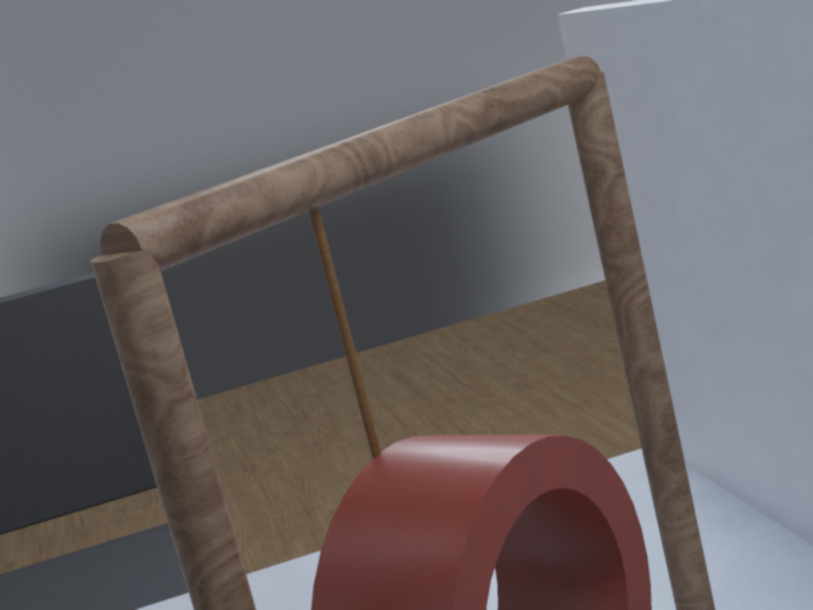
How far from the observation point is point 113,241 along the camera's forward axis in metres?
0.341

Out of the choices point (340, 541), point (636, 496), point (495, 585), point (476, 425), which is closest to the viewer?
point (340, 541)

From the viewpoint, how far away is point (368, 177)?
0.404 meters

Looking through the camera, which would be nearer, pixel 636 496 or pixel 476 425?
pixel 636 496

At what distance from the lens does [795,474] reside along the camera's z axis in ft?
2.580

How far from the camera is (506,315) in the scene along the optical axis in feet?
15.661

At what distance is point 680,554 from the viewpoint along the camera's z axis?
0.543 meters

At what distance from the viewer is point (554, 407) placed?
3.678m

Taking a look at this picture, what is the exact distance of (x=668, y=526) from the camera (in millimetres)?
541

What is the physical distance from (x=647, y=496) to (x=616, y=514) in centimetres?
50.7

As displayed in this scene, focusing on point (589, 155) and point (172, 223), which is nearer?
point (172, 223)

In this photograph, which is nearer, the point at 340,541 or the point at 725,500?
the point at 340,541

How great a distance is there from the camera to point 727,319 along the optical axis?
2.681 ft

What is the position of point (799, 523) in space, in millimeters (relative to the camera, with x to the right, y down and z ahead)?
(224, 125, 800)

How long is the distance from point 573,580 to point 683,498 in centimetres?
11.6

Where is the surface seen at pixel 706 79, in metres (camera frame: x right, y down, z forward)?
(0.162, -0.122, 0.755)

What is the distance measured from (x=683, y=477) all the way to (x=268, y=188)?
0.241 meters

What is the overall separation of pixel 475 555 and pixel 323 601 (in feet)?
0.154

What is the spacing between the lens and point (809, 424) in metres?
0.751

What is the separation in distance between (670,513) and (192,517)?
249mm

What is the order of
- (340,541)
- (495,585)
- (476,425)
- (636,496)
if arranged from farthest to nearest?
(476,425), (636,496), (495,585), (340,541)

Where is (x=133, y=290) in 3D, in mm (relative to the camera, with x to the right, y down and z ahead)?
(-65, -4, 335)

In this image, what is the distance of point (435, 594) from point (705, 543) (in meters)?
0.502
